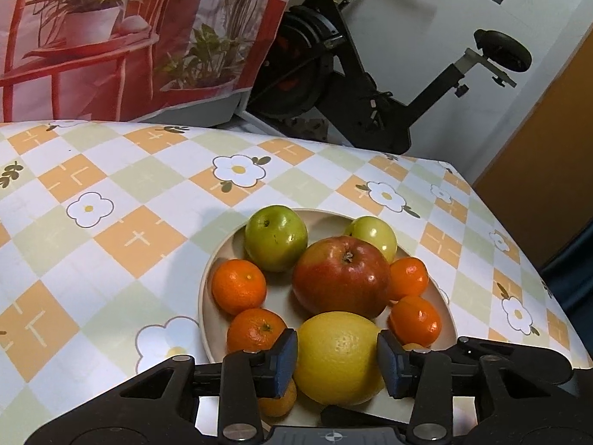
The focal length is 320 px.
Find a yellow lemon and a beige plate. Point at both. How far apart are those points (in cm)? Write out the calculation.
Yellow lemon: pixel (339, 358), depth ~ 14.7 cm
Beige plate: pixel (208, 271), depth ~ 19.2 cm
Gap in the image plane ~ 9.0 cm
Depth gap = 19.2 - 14.7 = 4.5 cm
Total distance = sqrt(gap in the image plane**2 + depth gap**2) = sqrt(9.0**2 + 4.5**2) = 10.1 cm
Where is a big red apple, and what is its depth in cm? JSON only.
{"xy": [341, 276], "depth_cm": 19.4}
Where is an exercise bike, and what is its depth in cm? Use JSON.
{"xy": [363, 77], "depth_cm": 94.7}
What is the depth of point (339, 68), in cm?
109.1
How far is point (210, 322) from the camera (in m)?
0.178
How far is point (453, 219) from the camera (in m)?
0.425
